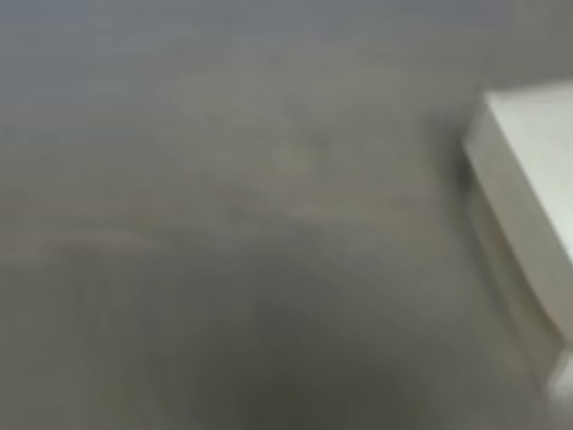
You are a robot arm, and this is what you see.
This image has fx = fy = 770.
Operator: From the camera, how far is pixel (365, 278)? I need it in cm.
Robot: 44.6 centimeters
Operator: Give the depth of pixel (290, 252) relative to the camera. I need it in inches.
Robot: 18.1 inches
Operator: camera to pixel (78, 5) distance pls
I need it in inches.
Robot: 23.8 inches
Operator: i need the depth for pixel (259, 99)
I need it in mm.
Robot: 536 millimeters
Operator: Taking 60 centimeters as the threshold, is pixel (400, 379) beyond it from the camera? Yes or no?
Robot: no
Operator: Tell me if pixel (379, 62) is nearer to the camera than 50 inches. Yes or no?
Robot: yes
